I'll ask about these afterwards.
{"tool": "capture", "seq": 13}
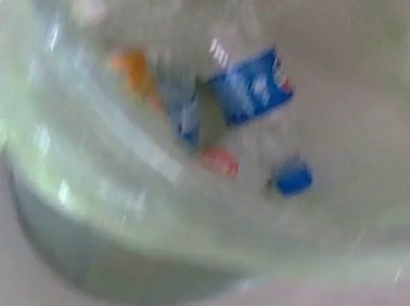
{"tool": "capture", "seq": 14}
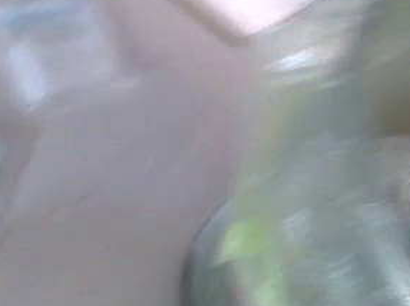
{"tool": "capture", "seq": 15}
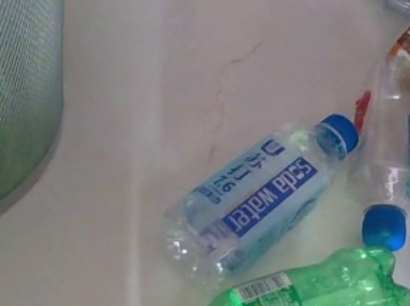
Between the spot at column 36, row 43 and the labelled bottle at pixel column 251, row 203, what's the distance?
Approx. 6.0 inches.
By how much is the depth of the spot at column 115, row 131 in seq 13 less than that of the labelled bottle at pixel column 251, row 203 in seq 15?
6.5 inches.
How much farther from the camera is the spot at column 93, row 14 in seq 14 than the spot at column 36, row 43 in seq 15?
9.4 inches.
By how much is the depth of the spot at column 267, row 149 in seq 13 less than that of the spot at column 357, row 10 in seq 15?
5.0 inches.
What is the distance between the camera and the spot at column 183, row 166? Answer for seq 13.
Approx. 7.1 inches.
